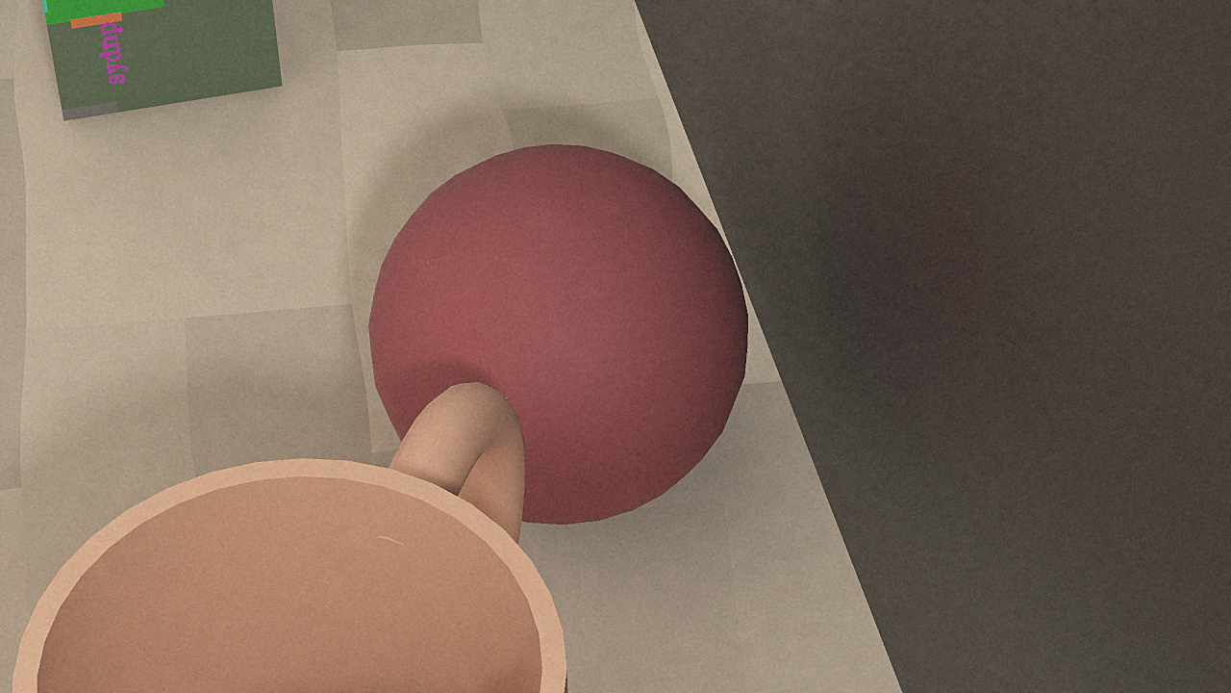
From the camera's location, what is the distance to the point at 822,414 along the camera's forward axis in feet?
1.930

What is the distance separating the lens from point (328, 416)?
0.611m

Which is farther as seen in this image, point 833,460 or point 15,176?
point 15,176

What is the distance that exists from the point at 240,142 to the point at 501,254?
10.5cm

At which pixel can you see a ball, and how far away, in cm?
(568, 321), 55.5 cm

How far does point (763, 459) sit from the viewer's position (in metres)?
0.603

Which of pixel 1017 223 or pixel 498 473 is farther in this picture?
pixel 498 473

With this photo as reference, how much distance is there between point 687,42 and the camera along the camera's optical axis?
0.632 metres

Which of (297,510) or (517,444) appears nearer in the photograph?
(297,510)

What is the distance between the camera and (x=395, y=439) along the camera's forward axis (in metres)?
0.607

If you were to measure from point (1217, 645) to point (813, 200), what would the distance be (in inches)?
6.41

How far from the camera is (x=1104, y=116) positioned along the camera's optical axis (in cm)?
41.4

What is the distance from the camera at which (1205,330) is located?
39.5 centimetres

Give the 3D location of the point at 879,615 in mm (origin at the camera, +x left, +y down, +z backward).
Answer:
(-39, 40, -578)

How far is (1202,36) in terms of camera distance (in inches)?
14.83

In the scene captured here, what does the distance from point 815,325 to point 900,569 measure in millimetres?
43

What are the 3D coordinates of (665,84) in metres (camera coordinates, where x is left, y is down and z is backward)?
(-0.009, -0.044, -0.657)

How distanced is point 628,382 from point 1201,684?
0.152m
